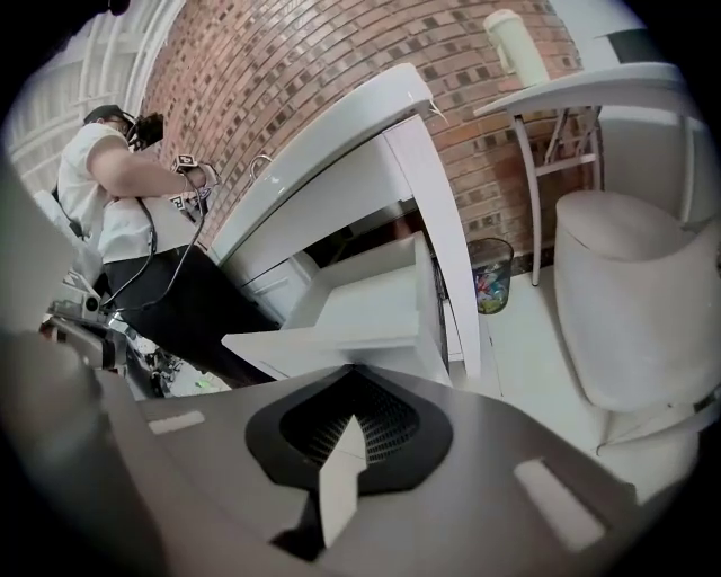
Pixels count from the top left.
How far back from the lens is the point at [341, 178], in cm?
Depth: 22.8 centimetres.
How far back from the lens is the drawer located at [362, 303], in cm?
Depth: 31.7 centimetres.
How far back from the lens is the point at [339, 267], in cm?
Depth: 38.0 centimetres.
How far back from the lens is the point at [368, 195], in cm?
Depth: 23.6 centimetres.
How far back from the lens is the point at [382, 195], in cm?
Depth: 23.1 centimetres.
How far back from the lens is the point at [478, 354], in cm?
Depth: 41.8 centimetres.
Let me know whether the point at [472, 224] is farther from the camera than 40 centimetres.
Yes.
Estimate the distance between the camera and the point at [388, 258]. In cm, please.
Maybe 33.3 centimetres.
